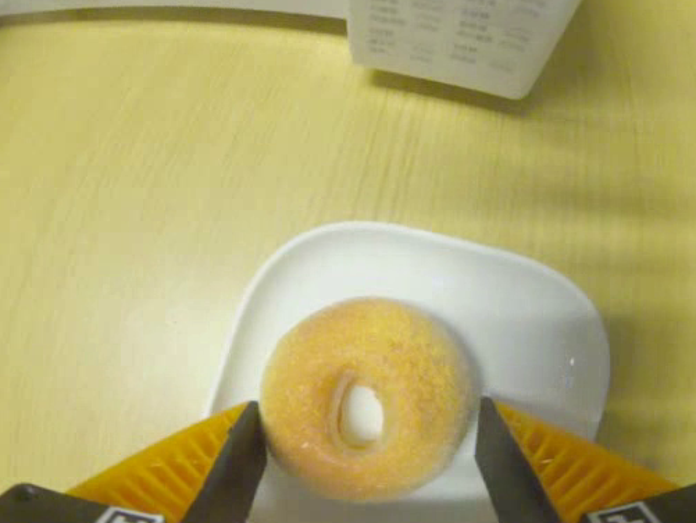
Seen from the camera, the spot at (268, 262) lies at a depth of 16.9 centimeters.
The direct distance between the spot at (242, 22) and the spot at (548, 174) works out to 18.9 centimeters.
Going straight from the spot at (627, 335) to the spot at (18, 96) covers 38.6 centimeters.
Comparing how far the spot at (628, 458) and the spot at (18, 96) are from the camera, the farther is the spot at (18, 96).
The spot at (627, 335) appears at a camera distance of 15.6 centimeters.
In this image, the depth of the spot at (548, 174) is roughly 17.6 centimeters.
